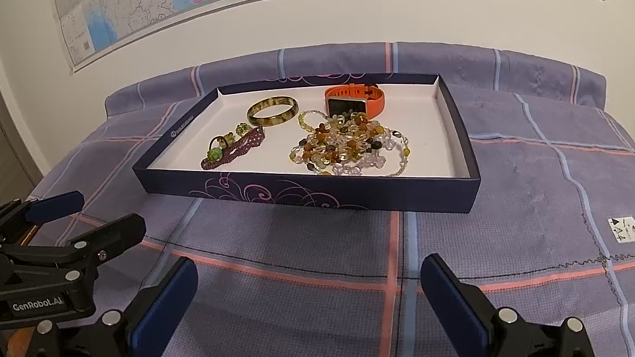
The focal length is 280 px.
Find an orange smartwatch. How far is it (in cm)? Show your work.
Location: (337, 101)
Edge pixels: (325, 98), (384, 102)
Span in pixels = sqrt((384 - 325)**2 + (102 - 98)**2) = 59 px
Physical span ~ 6.2 cm
Distance from the camera = focal length * physical span / span in pixels = 280 * 6.2 / 59 = 29.4 cm
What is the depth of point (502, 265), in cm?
13.4
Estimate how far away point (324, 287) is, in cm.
15.2
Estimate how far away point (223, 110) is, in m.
0.368
